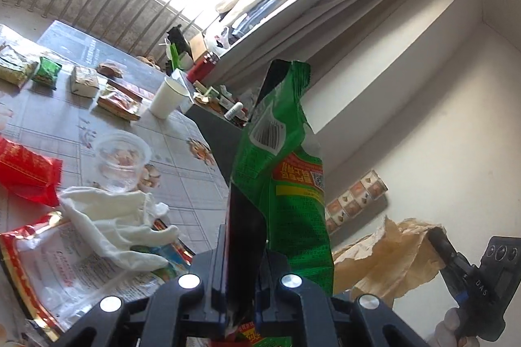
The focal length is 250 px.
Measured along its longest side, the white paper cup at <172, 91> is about 0.10m.
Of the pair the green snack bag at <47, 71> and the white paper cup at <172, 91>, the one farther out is the white paper cup.
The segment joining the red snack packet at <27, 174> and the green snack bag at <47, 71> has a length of 0.24m.
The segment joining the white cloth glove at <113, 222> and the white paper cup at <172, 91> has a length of 0.36m.
